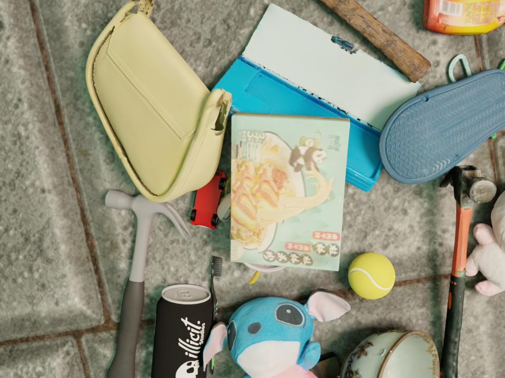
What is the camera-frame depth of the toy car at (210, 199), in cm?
70.3
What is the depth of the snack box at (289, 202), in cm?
61.2
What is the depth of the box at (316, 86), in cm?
66.3
